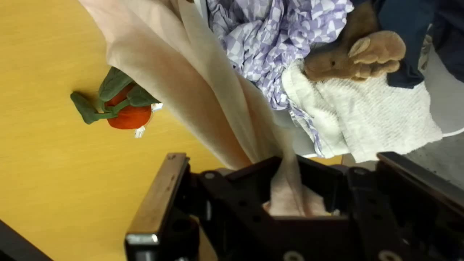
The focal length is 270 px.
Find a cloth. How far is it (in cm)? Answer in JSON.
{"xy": [371, 118], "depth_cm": 40.8}
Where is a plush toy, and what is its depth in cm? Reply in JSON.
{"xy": [126, 102], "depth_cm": 45.3}
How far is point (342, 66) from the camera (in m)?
0.363
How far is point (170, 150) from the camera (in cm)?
59.8
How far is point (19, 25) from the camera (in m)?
0.400
